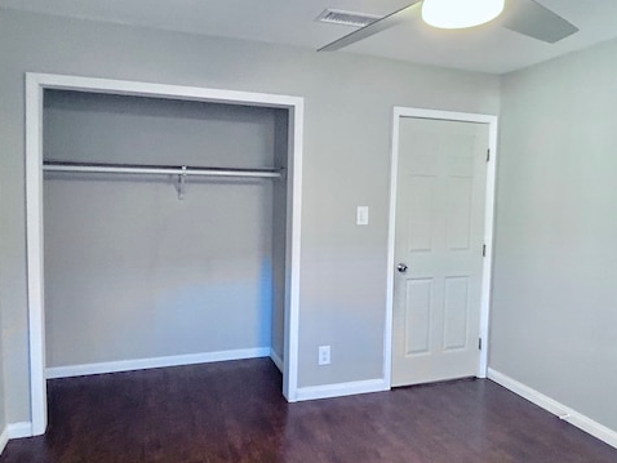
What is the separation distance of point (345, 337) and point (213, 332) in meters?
1.23

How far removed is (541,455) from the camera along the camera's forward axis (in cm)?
263

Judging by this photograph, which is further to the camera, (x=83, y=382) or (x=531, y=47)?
(x=83, y=382)

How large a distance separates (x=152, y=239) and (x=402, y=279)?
1954mm

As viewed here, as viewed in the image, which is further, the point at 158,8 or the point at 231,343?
the point at 231,343

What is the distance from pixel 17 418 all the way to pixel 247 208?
2.12 m

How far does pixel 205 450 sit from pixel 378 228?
1.79 metres

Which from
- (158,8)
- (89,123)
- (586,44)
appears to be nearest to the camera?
(158,8)

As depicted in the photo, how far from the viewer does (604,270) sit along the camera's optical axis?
2791mm

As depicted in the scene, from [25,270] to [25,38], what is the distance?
1.27 metres

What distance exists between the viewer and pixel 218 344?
392cm

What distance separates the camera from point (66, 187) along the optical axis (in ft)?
11.1

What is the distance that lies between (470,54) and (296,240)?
1.67m

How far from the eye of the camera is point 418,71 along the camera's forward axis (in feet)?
10.8

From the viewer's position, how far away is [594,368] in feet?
9.39

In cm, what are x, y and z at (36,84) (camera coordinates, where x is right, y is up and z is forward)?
(-148, 80, 249)

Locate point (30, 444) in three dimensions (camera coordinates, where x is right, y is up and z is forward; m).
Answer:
(-1.56, -1.19, 2.57)

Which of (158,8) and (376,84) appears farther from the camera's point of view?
(376,84)

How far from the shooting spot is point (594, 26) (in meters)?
2.53

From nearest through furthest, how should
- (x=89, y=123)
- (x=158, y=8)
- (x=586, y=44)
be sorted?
1. (x=158, y=8)
2. (x=586, y=44)
3. (x=89, y=123)

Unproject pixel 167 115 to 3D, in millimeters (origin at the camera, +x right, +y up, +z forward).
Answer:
(-1105, 908, 3580)

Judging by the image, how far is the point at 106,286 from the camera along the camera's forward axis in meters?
3.55

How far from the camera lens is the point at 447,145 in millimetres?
3440
